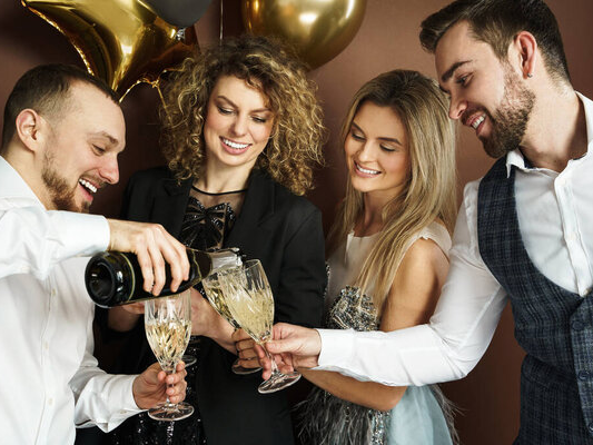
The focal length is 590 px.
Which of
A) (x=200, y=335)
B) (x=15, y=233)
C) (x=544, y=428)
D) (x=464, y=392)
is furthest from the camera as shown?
(x=464, y=392)

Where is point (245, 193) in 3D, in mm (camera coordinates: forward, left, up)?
(2038, 177, 102)

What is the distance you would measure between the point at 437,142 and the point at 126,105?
115 cm

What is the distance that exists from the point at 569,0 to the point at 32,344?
92.5 inches

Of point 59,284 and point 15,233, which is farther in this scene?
point 59,284

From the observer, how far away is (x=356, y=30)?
213cm

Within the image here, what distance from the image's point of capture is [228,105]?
1.92 m

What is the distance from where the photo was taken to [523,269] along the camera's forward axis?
4.79 feet

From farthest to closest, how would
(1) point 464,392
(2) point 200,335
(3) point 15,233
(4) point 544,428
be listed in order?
1. (1) point 464,392
2. (2) point 200,335
3. (4) point 544,428
4. (3) point 15,233

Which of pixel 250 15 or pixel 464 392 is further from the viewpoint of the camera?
pixel 464 392

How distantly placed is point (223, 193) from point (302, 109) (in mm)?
397

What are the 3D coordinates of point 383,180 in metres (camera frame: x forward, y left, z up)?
(2.07, -0.30, 0.15)

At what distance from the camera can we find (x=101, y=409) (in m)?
1.55

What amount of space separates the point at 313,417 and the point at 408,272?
2.03ft

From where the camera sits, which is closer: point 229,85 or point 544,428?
point 544,428

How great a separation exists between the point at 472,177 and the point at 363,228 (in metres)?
0.61

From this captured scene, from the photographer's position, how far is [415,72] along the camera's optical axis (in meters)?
2.11

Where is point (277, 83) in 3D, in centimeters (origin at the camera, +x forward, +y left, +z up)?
(194, 6, 46)

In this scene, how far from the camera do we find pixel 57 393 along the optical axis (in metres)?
1.39

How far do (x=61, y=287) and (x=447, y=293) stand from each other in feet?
3.50

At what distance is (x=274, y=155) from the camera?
2.08 meters

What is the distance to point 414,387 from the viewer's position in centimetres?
198

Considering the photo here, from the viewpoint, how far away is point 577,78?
8.02 ft
